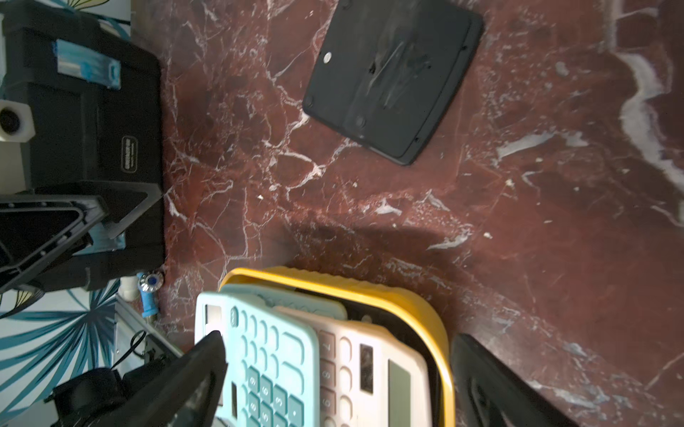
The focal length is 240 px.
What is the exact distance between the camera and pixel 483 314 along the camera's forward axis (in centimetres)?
19.2

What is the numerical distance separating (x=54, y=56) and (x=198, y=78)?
0.190 meters

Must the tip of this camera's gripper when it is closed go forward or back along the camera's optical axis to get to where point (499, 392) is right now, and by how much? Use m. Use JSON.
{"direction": "back", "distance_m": 0.025}

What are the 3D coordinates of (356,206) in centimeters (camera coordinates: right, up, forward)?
(2.1, 0.3, 25.1)

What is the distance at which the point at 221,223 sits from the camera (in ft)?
1.243

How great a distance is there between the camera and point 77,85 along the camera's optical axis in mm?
368

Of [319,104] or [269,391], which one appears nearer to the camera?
[269,391]

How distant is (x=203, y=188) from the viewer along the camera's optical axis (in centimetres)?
40.2

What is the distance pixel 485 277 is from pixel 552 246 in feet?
0.158

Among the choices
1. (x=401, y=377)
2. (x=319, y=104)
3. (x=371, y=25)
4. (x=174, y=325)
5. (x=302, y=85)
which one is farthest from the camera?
(x=174, y=325)

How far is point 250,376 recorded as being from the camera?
210mm

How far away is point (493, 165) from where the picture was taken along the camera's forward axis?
187mm

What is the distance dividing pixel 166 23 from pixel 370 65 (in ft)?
1.574

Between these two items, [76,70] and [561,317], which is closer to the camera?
[561,317]

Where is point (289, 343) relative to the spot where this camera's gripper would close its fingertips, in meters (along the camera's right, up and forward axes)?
(-0.036, -0.043, 0.085)

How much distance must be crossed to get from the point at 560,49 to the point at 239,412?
377 millimetres

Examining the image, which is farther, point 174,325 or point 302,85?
point 174,325

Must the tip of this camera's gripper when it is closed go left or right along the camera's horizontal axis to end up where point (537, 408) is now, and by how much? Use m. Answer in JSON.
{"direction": "right", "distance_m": 0.049}

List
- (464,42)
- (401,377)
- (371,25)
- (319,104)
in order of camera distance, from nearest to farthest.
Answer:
(401,377) < (464,42) < (371,25) < (319,104)

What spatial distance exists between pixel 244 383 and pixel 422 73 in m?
0.296

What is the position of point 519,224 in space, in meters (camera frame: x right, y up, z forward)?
(0.137, -0.010, 0.178)

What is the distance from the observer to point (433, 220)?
21.1 centimetres

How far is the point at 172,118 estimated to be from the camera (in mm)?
453

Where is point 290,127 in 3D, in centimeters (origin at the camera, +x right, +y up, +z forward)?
(-5.6, 9.5, 29.6)

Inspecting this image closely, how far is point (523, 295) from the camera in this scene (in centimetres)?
17.8

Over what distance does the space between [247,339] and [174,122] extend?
1.366ft

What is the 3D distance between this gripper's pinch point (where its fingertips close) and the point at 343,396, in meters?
0.122
